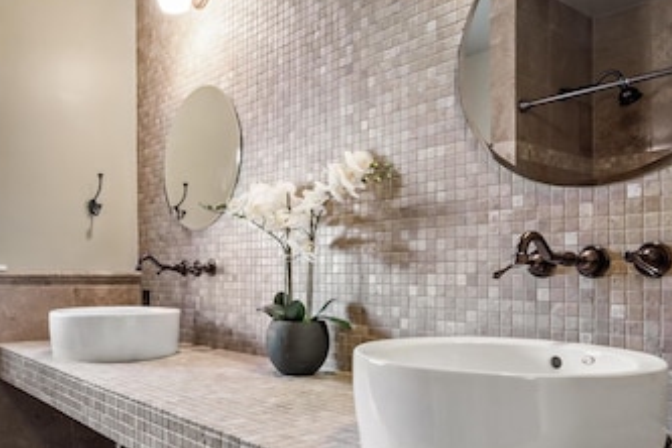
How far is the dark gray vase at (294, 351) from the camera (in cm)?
161.4
